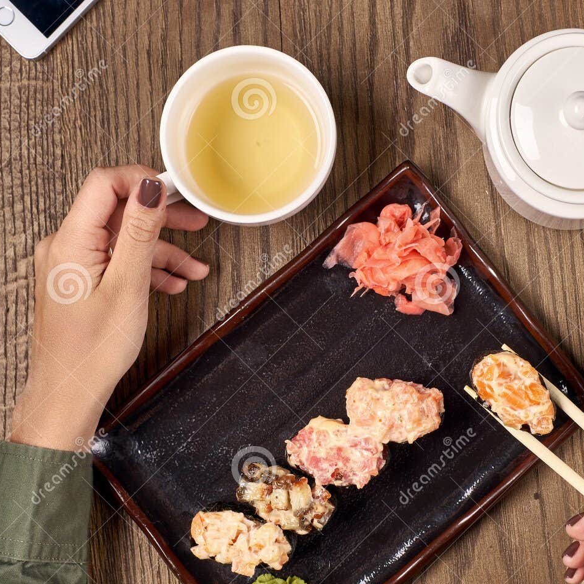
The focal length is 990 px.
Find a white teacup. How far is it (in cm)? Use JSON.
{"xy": [200, 89], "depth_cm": 57.0}
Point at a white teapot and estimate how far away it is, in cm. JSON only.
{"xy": [575, 127], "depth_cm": 51.5}
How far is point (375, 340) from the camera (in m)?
0.609
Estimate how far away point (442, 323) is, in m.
0.607
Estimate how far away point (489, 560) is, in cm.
61.3
